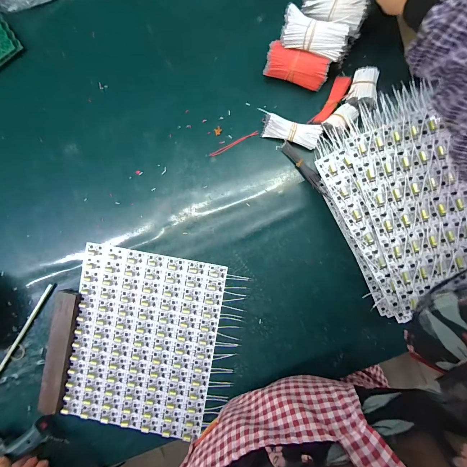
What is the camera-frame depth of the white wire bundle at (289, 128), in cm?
39.4
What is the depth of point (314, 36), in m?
0.33
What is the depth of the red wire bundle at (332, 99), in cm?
39.7
